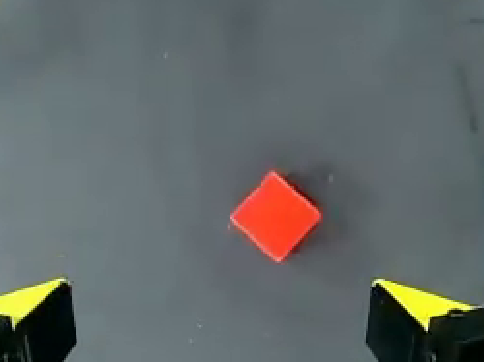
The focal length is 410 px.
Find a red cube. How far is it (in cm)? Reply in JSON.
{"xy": [275, 215], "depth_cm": 17.6}
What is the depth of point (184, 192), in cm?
21.6
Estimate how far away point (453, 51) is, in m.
0.206
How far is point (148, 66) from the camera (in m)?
0.237
